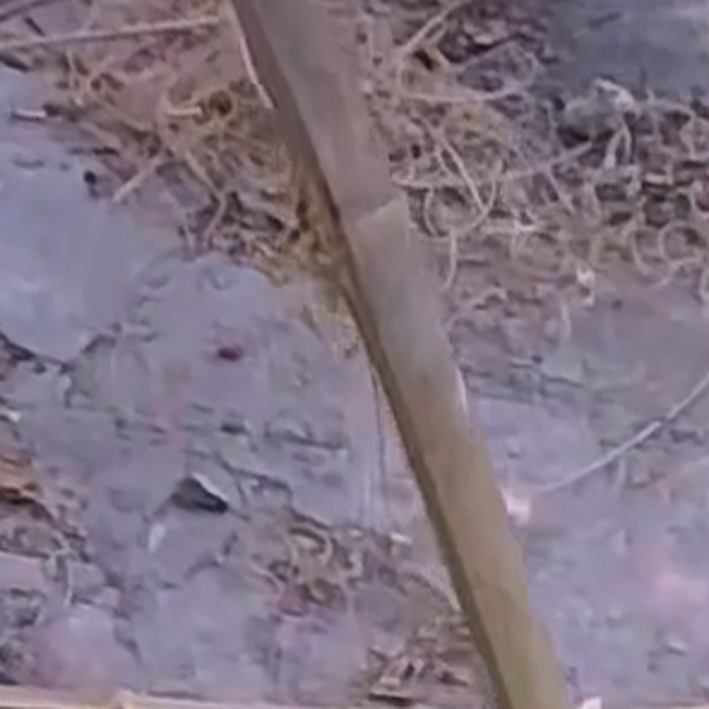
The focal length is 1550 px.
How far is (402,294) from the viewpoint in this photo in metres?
0.28

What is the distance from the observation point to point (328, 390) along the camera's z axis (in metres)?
1.47

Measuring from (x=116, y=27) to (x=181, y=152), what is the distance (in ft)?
0.76

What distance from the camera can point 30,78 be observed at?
178.6 cm

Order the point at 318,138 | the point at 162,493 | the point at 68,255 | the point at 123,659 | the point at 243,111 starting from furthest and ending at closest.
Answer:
the point at 243,111
the point at 68,255
the point at 162,493
the point at 123,659
the point at 318,138

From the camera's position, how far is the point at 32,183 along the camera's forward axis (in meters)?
1.68

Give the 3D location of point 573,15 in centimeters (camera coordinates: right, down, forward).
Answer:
(26.9, -41.7, 192.1)

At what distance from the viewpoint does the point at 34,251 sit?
1.59 metres

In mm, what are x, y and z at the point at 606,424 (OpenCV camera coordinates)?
(240, 66, 1474)

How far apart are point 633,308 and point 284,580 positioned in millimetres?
495

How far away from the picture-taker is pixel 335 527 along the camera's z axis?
132.2 centimetres

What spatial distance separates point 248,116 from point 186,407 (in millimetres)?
466

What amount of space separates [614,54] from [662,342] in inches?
19.49

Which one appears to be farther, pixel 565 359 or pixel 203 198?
pixel 203 198

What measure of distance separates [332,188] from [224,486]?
1.11m

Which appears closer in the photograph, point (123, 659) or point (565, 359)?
point (123, 659)

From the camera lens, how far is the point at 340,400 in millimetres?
1469

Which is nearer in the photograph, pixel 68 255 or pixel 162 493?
pixel 162 493

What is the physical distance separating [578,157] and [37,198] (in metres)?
0.59

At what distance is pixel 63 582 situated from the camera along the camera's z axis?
4.168 ft

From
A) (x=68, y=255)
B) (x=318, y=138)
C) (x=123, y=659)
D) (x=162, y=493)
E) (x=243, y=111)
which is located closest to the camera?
(x=318, y=138)

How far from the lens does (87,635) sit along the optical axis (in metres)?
1.23

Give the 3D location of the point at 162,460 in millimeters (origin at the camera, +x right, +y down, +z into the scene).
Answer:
(-173, 95, 1392)
